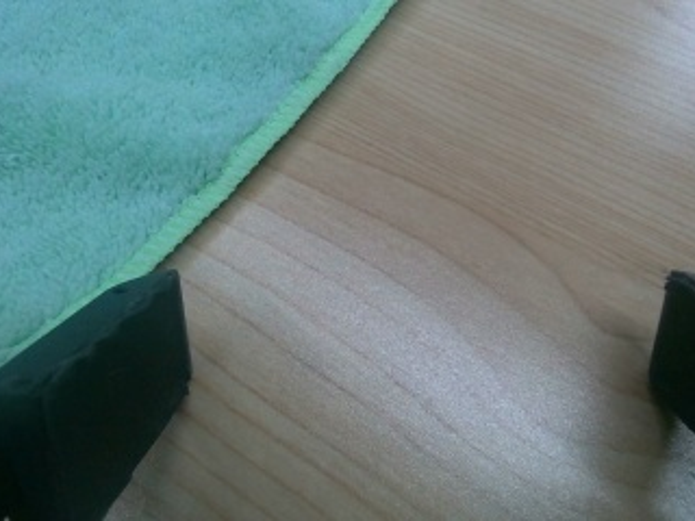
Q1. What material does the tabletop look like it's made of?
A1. Wood

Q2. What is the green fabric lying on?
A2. The green fabric is lying on a wood-grain surface.

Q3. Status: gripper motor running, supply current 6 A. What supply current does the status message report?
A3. 6 A

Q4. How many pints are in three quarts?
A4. There are six pints in three quarts.

Q5. Tell me how far into the scene the cloth near (57, 140) sits, measured from the camera. I need it in centimeters.
A5. Approximately 12.5 cm

Q6. Find the distance between the spot at pixel (559, 500) and the camera. I need it in centimeters.
A6. Approximately 8.5 cm

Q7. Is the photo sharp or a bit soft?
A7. The photo is a bit soft and grainy.

Q8. Depth comparison between the spot at pixel (361, 380) and the spot at pixel (661, 31): which is farther?
A8. The spot at pixel (661, 31)

